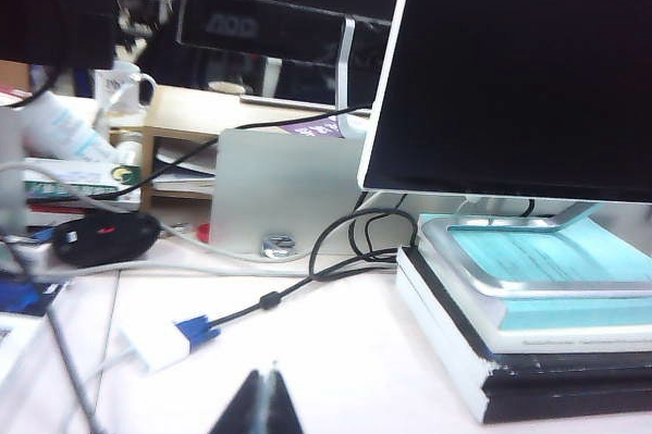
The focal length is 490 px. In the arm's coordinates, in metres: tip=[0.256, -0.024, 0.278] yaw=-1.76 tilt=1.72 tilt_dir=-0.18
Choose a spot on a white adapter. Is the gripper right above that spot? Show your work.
White adapter: at (168, 341)
Where the gripper would land: below the picture
Error right in the picture ≈ -0.094 m
Error up in the picture ≈ 0.297 m
Picture right, in the arm's axes = (cos(yaw), sin(yaw)) = (cos(-1.76), sin(-1.76)) = (-0.188, -0.982)
Picture up, in the arm's axes = (-sin(yaw), cos(yaw)) = (0.982, -0.188)
Move = error right * picture right + error up * picture up = -0.094 * (-0.188, -0.982) + 0.297 * (0.982, -0.188) = (0.309, 0.036) m
New position = tip + move = (0.256, -0.024) + (0.309, 0.036) = (0.565, 0.012) m
Distance to move = sqrt(0.309^2 + 0.036^2) = 0.311 m
Lined up (within 0.02 m)? 0.311 >= 0.02, so no
